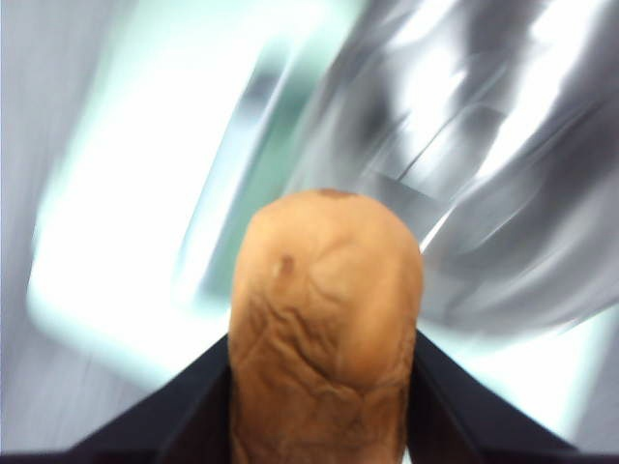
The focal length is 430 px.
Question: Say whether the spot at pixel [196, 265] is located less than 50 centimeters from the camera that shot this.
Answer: yes

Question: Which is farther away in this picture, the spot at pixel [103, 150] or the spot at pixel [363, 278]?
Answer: the spot at pixel [103, 150]

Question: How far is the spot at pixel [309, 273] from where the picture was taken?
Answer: 8.4 centimeters

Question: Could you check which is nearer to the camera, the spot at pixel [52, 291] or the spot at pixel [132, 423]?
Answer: the spot at pixel [132, 423]

